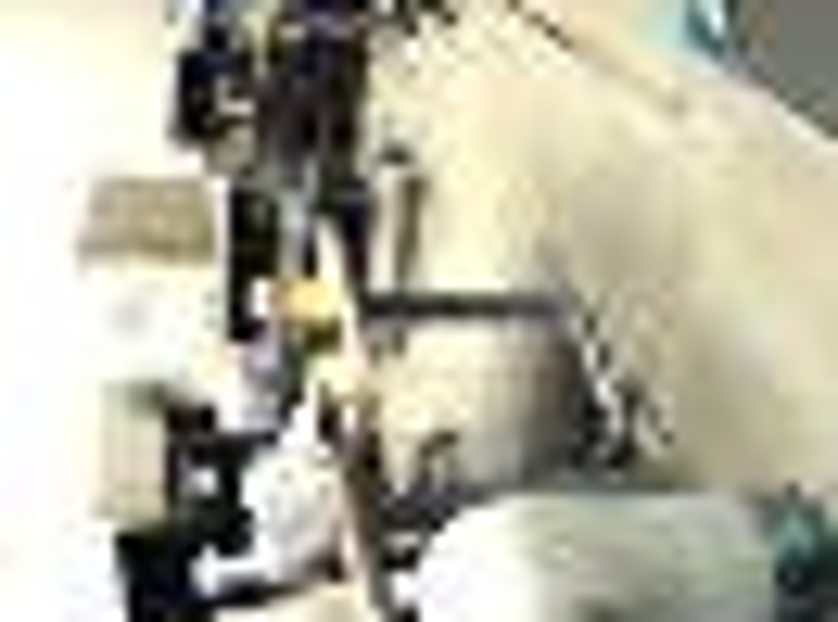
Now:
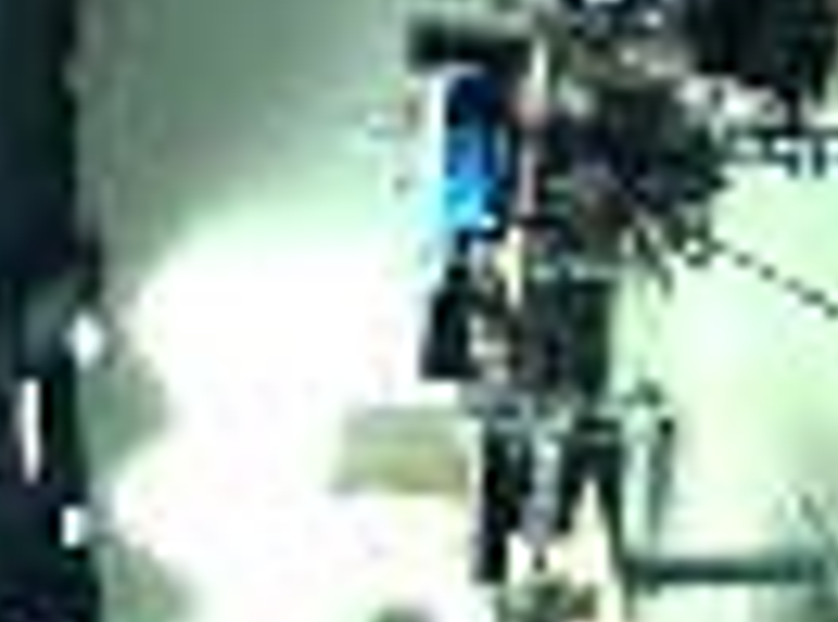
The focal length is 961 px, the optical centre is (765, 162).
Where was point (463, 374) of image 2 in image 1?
[211, 133]
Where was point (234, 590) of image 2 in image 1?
out of view
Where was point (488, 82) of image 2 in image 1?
out of view
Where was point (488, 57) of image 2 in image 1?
out of view
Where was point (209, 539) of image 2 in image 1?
out of view
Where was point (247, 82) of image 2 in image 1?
out of view
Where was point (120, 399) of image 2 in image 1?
out of view
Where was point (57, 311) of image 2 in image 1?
out of view
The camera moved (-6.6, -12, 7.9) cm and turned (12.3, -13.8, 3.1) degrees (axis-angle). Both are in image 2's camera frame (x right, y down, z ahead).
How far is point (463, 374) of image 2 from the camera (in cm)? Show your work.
Same point in image 1: (211, 133)
Lens distortion: too large to triangulate
Depth: about 541.9 cm
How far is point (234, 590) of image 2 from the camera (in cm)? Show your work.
Same point in image 1: out of view, so can't triangulate
Depth: about 550.1 cm
